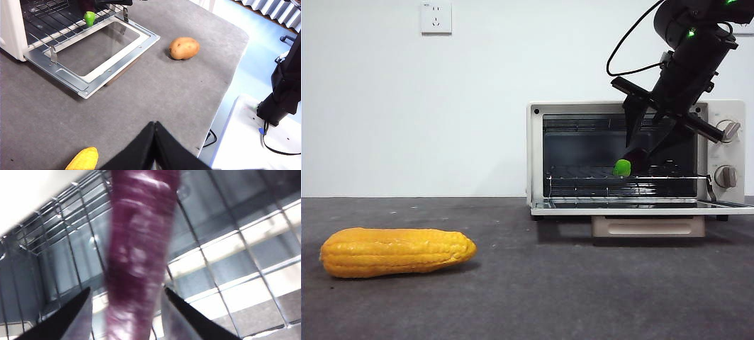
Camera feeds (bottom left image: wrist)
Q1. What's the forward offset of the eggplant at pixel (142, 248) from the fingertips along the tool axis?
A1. Measured along the approach axis, the fingertips are short of the eggplant at pixel (142, 248) by 0.9 centimetres.

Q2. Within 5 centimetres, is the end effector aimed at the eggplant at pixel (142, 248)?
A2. Yep.

